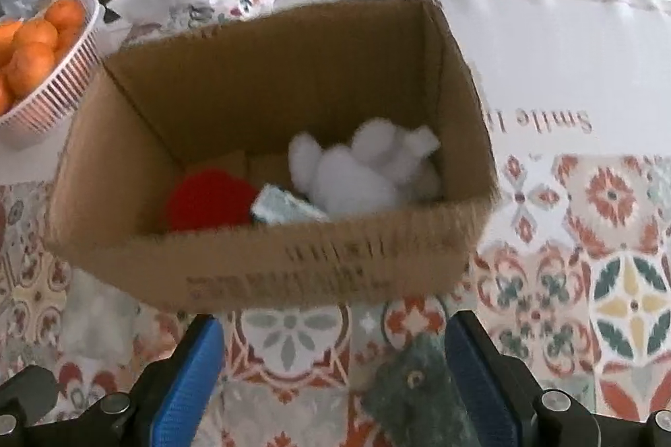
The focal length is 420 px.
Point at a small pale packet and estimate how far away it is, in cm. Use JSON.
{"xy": [286, 209], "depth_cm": 24.4}
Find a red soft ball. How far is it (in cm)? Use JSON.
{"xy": [209, 199], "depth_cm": 27.5}
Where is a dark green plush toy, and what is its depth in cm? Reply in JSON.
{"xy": [428, 415], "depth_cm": 22.9}
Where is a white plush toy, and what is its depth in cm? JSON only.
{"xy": [367, 169], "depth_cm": 27.0}
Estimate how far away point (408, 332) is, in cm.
28.5
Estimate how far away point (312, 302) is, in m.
0.283
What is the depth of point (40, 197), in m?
0.405
